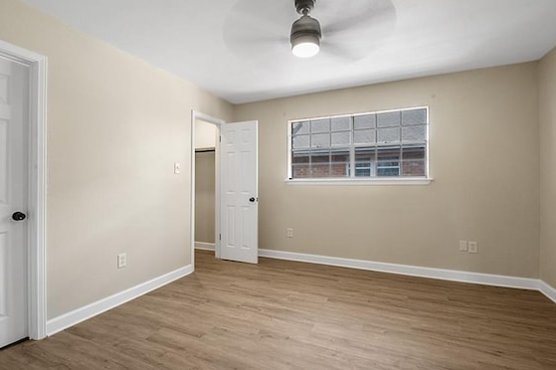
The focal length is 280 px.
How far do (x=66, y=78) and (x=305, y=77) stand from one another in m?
2.50

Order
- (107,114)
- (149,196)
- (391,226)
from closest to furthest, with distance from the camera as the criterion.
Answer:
(107,114) → (149,196) → (391,226)

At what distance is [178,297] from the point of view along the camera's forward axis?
2.89m

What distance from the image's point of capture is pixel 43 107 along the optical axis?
2.10 metres

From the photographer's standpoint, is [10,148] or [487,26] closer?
[10,148]

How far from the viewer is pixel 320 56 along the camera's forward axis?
296 centimetres

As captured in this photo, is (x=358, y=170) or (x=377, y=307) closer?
(x=377, y=307)

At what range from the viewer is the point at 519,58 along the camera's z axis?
3104 mm

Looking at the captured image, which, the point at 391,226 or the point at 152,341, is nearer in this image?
the point at 152,341

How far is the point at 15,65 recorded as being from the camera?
2.01 metres

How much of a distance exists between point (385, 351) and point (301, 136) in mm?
3044

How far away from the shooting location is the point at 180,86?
352 centimetres

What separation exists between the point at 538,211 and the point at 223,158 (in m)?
3.94

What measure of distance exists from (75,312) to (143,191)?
124 cm

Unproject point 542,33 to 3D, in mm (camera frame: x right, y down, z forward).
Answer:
(2352, -1353, 2588)

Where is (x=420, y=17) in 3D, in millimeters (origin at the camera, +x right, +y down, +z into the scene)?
(1131, -1339, 2282)

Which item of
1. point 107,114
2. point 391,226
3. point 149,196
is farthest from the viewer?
point 391,226

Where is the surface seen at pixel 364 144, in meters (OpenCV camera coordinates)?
(1.20, -0.56, 3.98)

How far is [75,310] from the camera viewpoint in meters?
2.34

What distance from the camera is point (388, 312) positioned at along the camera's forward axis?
262 cm

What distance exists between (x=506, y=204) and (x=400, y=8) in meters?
2.55

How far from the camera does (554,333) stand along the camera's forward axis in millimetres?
2285

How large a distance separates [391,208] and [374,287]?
3.56ft
